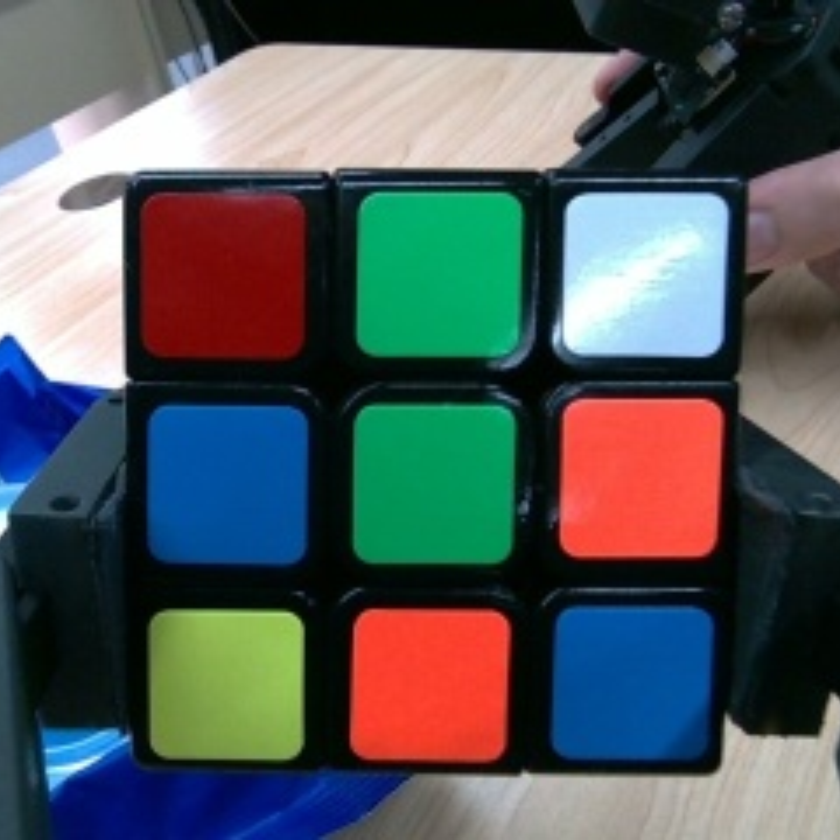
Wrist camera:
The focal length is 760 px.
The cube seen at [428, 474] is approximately 62 mm in width.
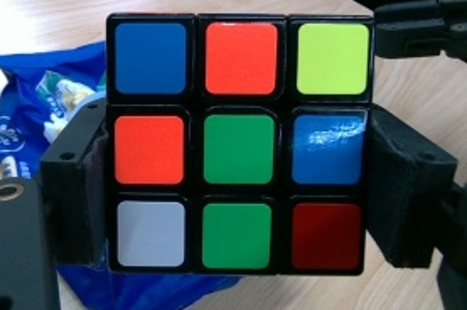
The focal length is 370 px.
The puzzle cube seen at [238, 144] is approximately 61 mm in width.
